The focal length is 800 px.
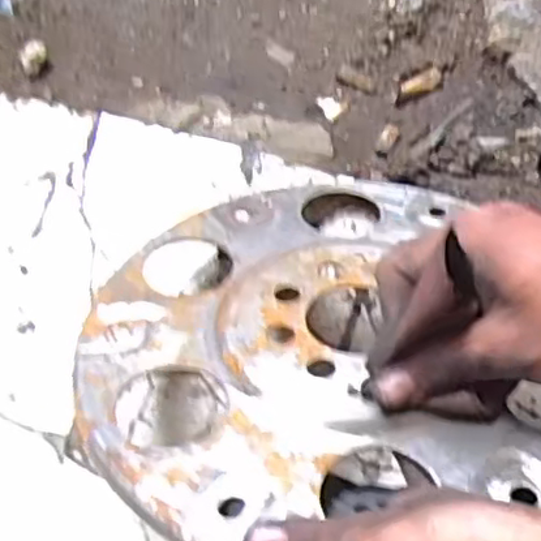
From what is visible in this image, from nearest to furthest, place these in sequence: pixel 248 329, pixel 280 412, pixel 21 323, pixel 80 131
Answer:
pixel 280 412 → pixel 248 329 → pixel 21 323 → pixel 80 131

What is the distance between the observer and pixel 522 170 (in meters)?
0.500

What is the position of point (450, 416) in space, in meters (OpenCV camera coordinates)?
(0.077, 0.063, 0.340)

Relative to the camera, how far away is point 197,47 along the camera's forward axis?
561mm

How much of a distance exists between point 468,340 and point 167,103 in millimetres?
296

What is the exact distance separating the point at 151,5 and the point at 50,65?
0.280ft

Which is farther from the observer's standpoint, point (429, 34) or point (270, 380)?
point (429, 34)

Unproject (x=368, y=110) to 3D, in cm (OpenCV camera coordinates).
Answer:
(6.5, -10.7, 52.9)

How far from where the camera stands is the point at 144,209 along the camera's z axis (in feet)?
1.668

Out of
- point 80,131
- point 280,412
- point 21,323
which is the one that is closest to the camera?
point 280,412

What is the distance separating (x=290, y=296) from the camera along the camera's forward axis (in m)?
0.402

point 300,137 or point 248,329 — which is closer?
point 248,329

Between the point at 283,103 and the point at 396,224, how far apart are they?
0.130 metres

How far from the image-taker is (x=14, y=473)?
1.466ft

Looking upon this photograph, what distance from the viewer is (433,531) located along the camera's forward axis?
0.246 m

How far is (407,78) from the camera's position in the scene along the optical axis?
20.92 inches

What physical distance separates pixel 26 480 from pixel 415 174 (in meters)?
0.290

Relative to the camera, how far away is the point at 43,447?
0.451 metres

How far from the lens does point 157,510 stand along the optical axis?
1.027 ft

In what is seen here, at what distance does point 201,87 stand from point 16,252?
164 millimetres

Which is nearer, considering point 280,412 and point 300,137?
point 280,412

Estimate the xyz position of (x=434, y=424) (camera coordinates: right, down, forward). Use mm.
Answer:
(70, 66, 339)

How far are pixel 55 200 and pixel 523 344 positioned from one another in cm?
32.3
